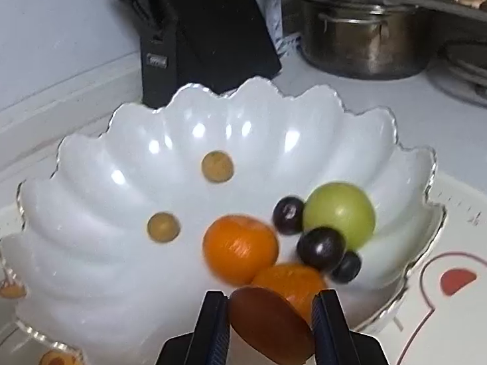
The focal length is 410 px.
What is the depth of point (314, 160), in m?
0.339
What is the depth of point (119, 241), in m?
0.297
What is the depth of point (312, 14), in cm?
51.2
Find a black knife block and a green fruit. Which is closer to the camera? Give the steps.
Black knife block: pixel (213, 39), depth: about 43.4 cm
Green fruit: pixel (342, 207), depth: about 25.0 cm
Compare the depths: 25.0 < 43.4
Answer: green fruit
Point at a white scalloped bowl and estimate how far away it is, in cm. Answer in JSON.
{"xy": [110, 294], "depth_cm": 25.5}
